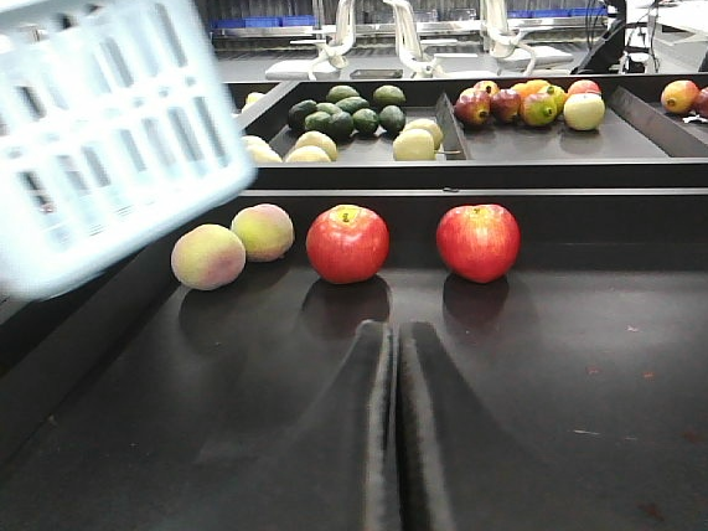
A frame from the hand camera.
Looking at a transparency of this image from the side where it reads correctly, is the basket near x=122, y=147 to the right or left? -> left
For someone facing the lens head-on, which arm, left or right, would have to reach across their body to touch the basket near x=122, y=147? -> left
